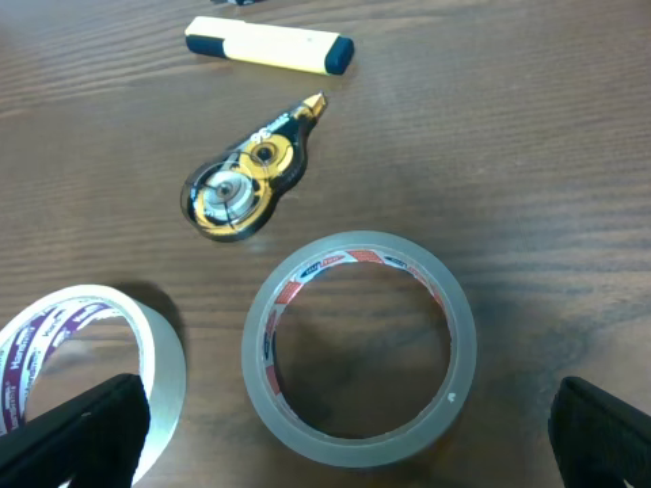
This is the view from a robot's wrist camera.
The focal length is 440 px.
Query: I'm trying to figure out how much farther back the dispenser at (247, 183) is than the grey tape roll at (360, 349). Any idea in millimetres? Just the number.
Result: 41
Query: Depth of the white tape roll at (72, 366) from the viewer in millimetres? Just the number.
Result: 217
Query: Depth to the point at (130, 251), please. (in millimetres) Just the number.
Result: 240
Query: From where this photo was taken, how far away is the point at (328, 115) in millimetres? Just the number.
Result: 248
Query: What's the straight distance from the point at (559, 346) over to the grey tape roll at (360, 349) in millimetres? Just the number.
Result: 78
Query: The point at (540, 198) and the point at (644, 292): which is further from the camera?
Result: point at (540, 198)
Query: At what distance from the camera does the point at (559, 346) appear in millimetres? Just the number.
Result: 164
